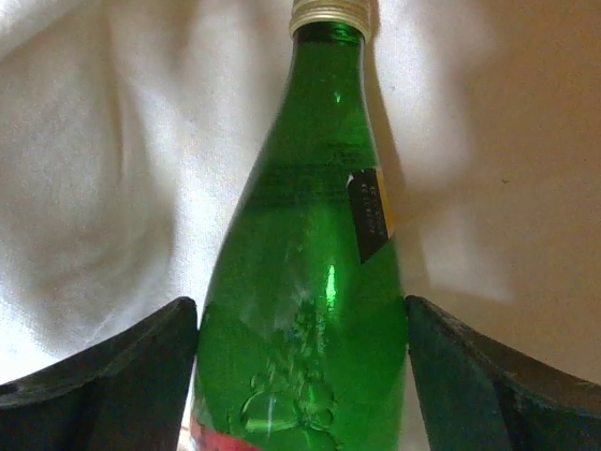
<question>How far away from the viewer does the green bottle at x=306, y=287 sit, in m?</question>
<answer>It's 0.124 m away.</answer>
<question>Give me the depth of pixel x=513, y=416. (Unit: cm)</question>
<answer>Depth: 7.1 cm.</answer>
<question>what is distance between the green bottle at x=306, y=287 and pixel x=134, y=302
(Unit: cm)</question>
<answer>Estimated: 8.7 cm.</answer>
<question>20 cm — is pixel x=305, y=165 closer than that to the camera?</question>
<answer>yes</answer>
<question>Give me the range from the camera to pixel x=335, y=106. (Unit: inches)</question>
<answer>It's 5.5 in away.</answer>
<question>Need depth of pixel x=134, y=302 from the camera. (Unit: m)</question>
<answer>Estimated at 0.180 m.</answer>
